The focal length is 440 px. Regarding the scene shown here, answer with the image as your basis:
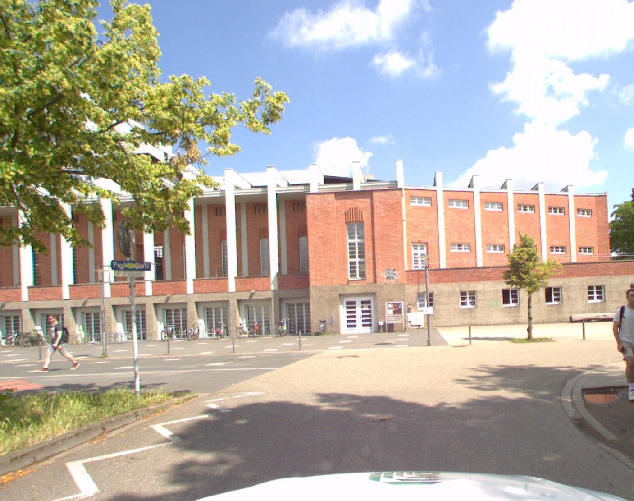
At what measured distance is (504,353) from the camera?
12558 millimetres

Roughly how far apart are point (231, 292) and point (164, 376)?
2015 centimetres

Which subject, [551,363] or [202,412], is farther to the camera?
[551,363]

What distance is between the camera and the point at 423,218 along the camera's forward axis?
32.0 meters

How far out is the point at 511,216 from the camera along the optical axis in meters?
33.6

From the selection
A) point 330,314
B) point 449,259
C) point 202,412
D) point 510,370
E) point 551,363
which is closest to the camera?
point 202,412

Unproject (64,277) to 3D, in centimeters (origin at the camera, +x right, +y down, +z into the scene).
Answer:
(-1697, 209, 3403)

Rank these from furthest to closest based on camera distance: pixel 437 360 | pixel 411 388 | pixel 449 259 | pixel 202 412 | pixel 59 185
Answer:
pixel 449 259, pixel 437 360, pixel 411 388, pixel 202 412, pixel 59 185

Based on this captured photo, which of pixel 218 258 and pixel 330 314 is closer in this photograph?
pixel 330 314

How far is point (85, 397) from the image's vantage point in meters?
7.23

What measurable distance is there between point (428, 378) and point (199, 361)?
10.0m

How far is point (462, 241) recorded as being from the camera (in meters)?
32.5

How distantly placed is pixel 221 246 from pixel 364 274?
12235 millimetres

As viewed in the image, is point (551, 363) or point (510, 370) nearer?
point (510, 370)

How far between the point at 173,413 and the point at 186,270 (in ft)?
108

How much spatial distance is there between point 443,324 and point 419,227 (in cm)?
741

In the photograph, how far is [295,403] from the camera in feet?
22.8

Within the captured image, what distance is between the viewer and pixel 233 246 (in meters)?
31.9

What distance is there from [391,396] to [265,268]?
90.2ft

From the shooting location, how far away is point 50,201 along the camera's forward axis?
267 inches

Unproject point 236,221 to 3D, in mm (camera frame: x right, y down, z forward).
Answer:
(-5663, -2010, 34767)

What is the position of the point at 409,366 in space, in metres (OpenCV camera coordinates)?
(2.35, 2.87, 10.56)

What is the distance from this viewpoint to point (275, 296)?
30824mm
